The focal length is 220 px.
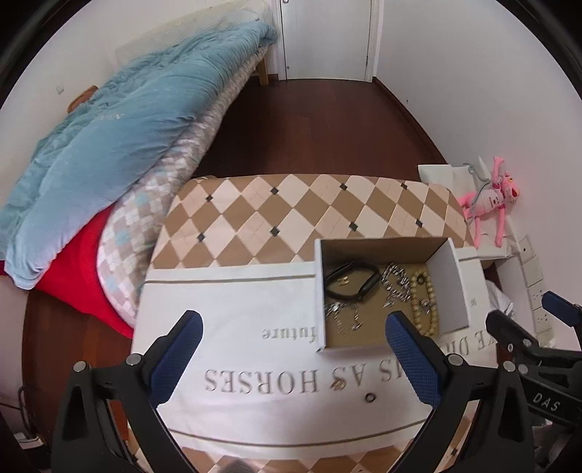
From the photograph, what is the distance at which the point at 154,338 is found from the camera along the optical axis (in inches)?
10.27

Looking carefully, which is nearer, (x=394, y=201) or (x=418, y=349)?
(x=418, y=349)

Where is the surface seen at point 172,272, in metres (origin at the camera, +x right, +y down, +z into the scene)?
(-0.188, 0.039, 0.312)

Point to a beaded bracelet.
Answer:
(431, 313)

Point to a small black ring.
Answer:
[370, 398]

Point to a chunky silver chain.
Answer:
[396, 282]

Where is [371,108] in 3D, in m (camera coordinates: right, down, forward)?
(0.613, -1.074, 1.411)

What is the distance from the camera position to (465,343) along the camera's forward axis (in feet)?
0.762

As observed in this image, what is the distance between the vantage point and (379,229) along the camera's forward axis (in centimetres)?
33.3

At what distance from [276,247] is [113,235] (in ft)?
1.008

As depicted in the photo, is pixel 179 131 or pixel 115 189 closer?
pixel 115 189

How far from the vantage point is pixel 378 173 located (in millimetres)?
1043

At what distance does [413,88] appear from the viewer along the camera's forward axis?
109.2cm

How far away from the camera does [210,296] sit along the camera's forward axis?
11.51 inches

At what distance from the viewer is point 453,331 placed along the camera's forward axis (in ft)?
0.674

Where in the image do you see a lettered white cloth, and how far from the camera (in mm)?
(254, 382), 235 mm

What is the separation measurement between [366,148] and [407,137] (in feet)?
1.242

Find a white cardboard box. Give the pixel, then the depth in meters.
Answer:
[451,287], 0.230 meters

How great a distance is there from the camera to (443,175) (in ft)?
2.335

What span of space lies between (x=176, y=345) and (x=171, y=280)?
26.6 centimetres

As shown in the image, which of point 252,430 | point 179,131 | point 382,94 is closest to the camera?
point 252,430

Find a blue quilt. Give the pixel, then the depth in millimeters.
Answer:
(127, 127), 313 millimeters
